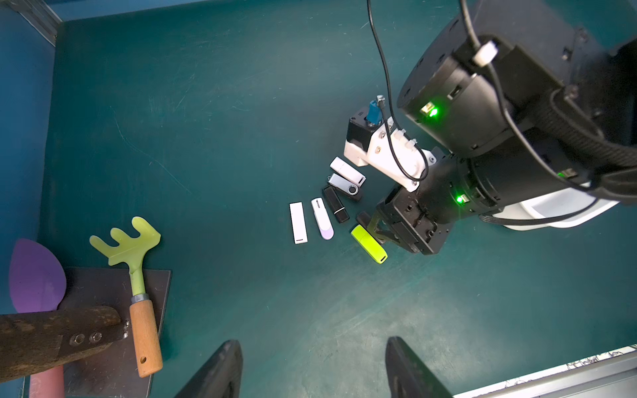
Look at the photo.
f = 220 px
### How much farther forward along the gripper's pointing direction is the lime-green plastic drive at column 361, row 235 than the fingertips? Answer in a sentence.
It's 7.8 inches.

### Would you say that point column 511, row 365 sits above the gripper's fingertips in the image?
No.

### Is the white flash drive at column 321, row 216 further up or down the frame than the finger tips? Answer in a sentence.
The white flash drive at column 321, row 216 is further up in the frame.

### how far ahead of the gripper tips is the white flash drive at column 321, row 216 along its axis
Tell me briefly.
Roughly 8.4 inches ahead of the tips.

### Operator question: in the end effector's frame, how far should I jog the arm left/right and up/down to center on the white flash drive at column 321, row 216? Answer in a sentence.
The in-plane displacement from the gripper axis to the white flash drive at column 321, row 216 amounts to 0.3 inches to the right and 2.6 inches down.

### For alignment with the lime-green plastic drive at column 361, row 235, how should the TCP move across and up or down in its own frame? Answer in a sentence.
In the tool frame, pointing the fingers straight at the lime-green plastic drive at column 361, row 235 calls for a shift of 2.5 inches to the right and 3.4 inches down.

